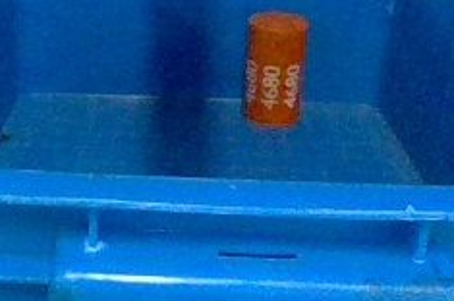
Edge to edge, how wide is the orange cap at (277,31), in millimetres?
That'd be about 41 mm.
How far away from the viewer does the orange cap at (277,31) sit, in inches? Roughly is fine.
Estimated at 22 in.
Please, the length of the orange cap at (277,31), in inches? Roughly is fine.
close to 3 in
